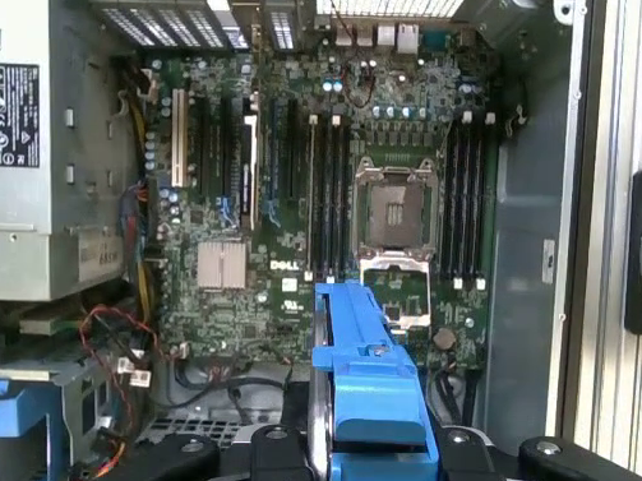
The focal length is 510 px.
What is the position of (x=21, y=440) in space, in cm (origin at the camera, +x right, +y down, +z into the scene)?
(-24.5, 16.4, 40.1)

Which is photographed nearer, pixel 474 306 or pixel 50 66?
pixel 50 66

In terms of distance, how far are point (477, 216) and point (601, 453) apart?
281mm

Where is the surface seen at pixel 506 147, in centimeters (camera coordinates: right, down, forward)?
(16.8, -8.5, 46.2)

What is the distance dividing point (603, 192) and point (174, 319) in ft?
1.418

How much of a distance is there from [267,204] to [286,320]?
0.110 m

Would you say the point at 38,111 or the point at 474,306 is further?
the point at 474,306

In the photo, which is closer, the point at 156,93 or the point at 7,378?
the point at 7,378

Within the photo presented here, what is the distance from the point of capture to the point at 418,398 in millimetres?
103

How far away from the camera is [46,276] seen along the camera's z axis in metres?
0.325

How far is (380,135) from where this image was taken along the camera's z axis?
0.461 m

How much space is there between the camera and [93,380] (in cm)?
38.4

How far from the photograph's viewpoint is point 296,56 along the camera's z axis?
46.1cm

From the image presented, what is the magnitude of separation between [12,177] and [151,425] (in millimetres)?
267

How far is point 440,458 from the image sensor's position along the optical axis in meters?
0.102

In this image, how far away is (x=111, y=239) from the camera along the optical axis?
41.7 cm

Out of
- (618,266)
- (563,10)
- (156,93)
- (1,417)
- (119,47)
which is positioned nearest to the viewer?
(563,10)

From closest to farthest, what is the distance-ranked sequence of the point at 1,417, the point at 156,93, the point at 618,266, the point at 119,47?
the point at 1,417, the point at 119,47, the point at 156,93, the point at 618,266

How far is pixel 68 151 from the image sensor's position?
0.342 m

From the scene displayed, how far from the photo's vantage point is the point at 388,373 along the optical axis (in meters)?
0.112

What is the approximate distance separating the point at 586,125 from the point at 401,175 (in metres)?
0.170

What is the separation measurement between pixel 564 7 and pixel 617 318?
328mm

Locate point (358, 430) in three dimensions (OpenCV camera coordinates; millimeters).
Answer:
(7, 37, 98)
